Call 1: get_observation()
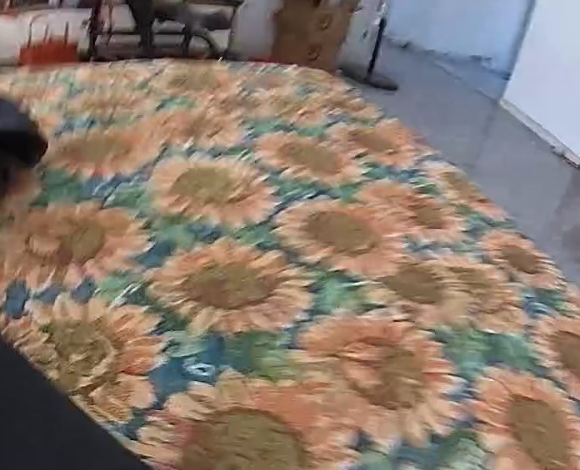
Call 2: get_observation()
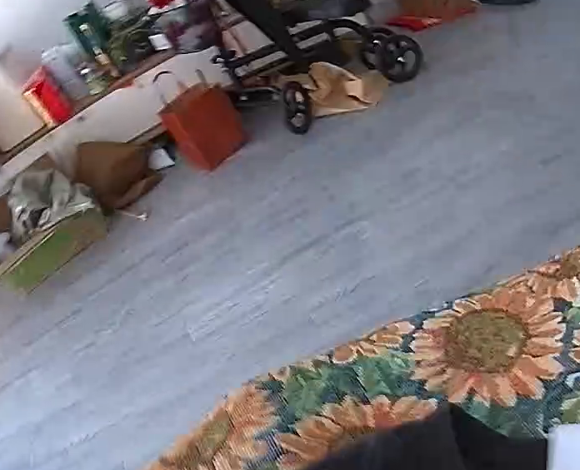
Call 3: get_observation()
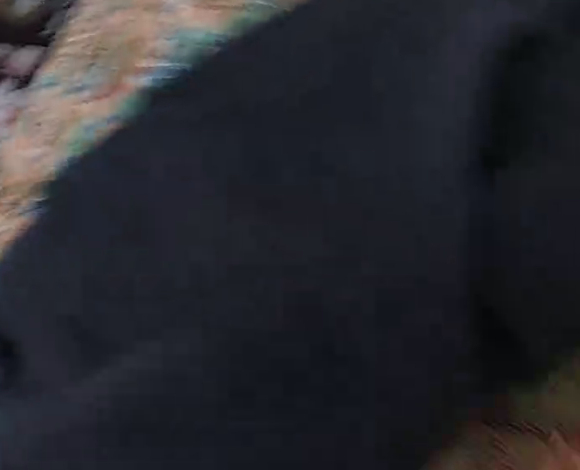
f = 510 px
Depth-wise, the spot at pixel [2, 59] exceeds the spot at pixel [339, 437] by 1.672 meters.
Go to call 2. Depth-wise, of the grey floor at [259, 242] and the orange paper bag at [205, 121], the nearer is the grey floor.
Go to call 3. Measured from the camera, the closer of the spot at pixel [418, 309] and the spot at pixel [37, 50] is the spot at pixel [418, 309].
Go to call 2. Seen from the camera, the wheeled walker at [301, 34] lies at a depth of 1.901 meters.
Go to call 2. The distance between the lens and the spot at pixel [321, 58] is 1.968 meters.
